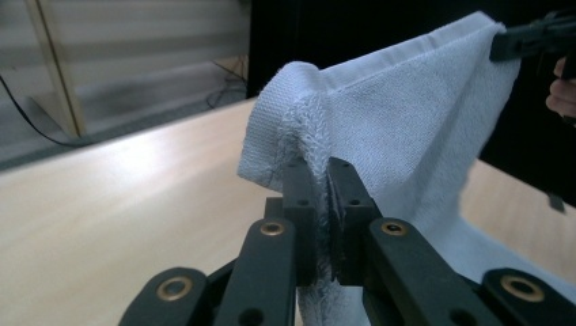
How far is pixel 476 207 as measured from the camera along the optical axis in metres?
0.44

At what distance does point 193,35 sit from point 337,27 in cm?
79.1

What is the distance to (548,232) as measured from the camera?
0.42 m

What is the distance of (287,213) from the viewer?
3.03 inches

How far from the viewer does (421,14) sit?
100.8 cm

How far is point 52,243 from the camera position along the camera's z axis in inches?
10.99

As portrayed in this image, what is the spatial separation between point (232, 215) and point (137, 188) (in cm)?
11.9

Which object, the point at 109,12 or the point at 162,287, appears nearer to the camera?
the point at 162,287

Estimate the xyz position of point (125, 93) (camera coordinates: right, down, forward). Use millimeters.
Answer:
(-950, -411, 1713)

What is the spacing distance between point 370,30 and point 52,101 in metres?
1.39

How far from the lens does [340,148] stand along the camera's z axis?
13.8 cm

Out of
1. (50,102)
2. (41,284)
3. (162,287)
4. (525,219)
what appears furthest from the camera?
(50,102)

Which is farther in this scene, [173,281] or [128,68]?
[128,68]

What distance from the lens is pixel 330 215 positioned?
92 mm

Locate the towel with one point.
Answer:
[408,116]

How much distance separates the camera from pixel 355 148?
14.7 centimetres

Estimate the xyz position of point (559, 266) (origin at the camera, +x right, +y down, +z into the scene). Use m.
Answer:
(0.346, 0.133, 0.375)

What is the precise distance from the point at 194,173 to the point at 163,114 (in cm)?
139.4
